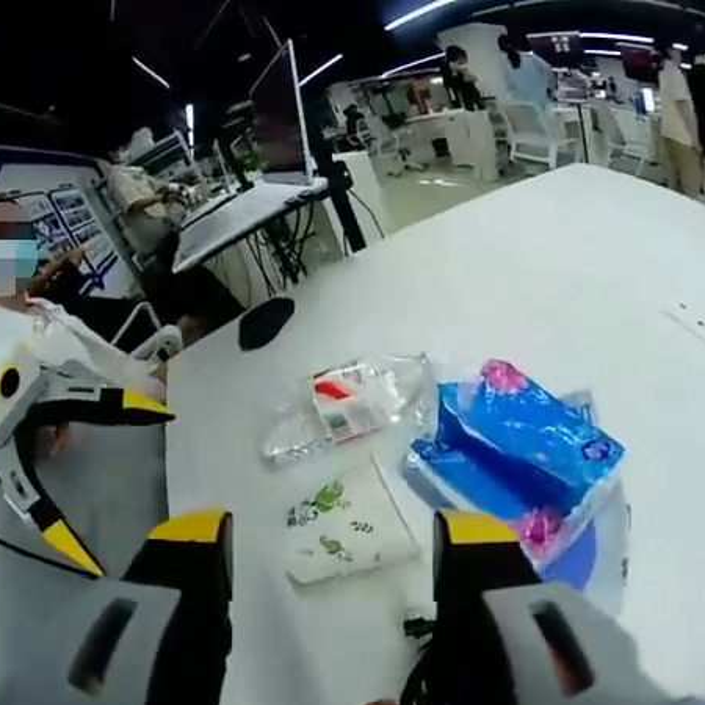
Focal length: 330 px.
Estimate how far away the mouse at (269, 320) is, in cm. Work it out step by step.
Actual size ≈ 9.3 cm
Opposite edges: (239, 338), (294, 306)
Size in pixels = √((294 - 239)² + (338 - 306)²) = 64 px
Distance = focal length · actual size / size in pixels = 330 · 9.3 / 64 = 48.0 cm
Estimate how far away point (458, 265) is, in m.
0.421
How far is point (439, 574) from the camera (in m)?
0.075
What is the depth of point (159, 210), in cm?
199.6
